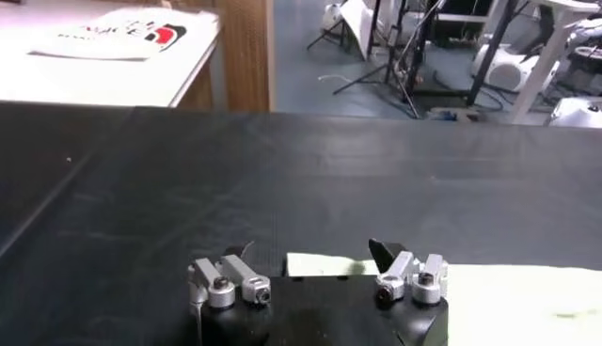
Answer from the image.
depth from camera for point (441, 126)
39.4 cm.
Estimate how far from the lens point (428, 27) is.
182.5 cm.
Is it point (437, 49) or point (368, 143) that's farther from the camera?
Point (437, 49).
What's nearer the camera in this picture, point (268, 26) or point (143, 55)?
Point (143, 55).
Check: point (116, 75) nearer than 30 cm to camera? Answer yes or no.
No.
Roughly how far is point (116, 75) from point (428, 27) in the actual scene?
185.3 cm.
